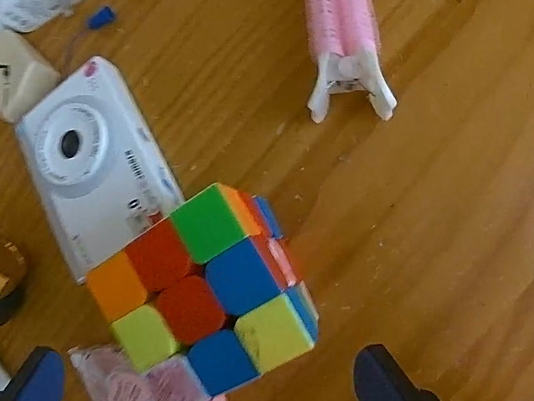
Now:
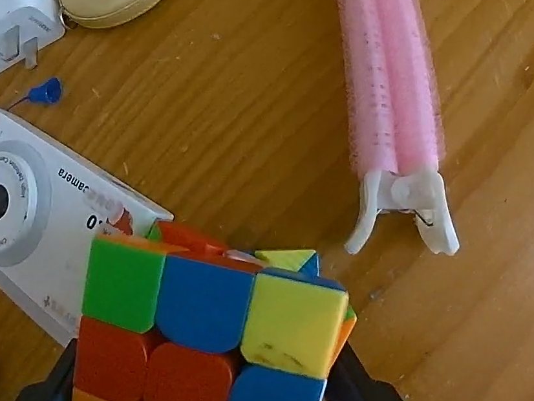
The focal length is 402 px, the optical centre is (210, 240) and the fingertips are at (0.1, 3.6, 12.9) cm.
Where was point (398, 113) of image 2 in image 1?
[340, 16]
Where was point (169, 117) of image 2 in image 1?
[177, 42]
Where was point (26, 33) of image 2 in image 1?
out of view
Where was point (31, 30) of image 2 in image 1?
out of view
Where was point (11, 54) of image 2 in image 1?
[51, 7]
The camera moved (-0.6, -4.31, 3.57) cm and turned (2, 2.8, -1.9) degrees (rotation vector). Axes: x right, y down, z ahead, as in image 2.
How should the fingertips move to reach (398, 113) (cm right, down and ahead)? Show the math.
Match in image 1: (340, 16)
Lens distortion: too large to triangulate
Estimated depth ≈ 9.6 cm
Right of the camera ≈ 5.1 cm
Down from the camera ≈ -3.4 cm
From the fingertips = (right, down, depth) - fingertips = (5.1, -3.4, 9.6) - (0.1, 3.6, 12.9) = (5.0, -7.0, -3.3) cm
Between the fingers? no
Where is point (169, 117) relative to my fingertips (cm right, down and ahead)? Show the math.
Match in image 1: (177, 42)
Lens distortion: too large to triangulate
Estimated depth ≈ 13.5 cm
Right of the camera ≈ -1.4 cm
Down from the camera ≈ -4.3 cm
From the fingertips = (right, down, depth) - fingertips = (-1.4, -4.3, 13.5) - (0.1, 3.6, 12.9) = (-1.5, -7.9, 0.6) cm
Between the fingers? no
